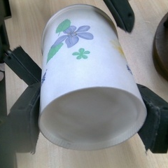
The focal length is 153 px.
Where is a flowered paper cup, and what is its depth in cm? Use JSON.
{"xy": [88, 80], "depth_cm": 5.6}
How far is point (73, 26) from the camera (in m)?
0.08
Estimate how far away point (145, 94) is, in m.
0.08
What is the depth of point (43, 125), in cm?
6.6
